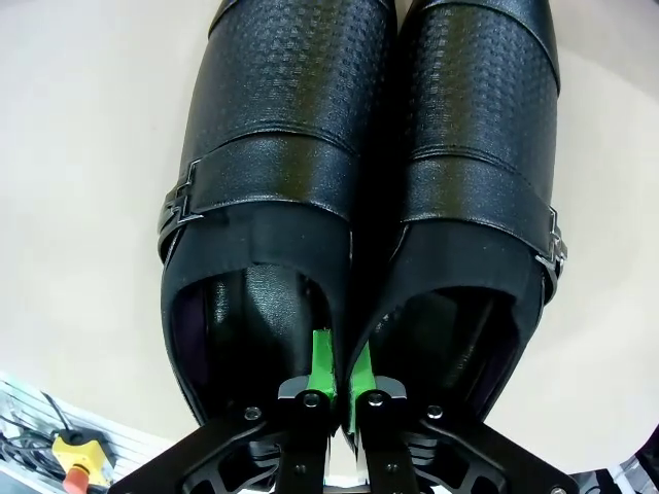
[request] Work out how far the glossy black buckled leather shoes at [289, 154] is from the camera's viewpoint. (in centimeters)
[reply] 10.1
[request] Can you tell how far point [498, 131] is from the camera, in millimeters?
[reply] 109
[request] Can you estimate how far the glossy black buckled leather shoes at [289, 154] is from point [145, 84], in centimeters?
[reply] 12.9
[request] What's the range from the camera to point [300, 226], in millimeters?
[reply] 97
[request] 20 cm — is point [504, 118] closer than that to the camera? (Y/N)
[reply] Y
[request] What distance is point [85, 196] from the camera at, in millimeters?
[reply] 191
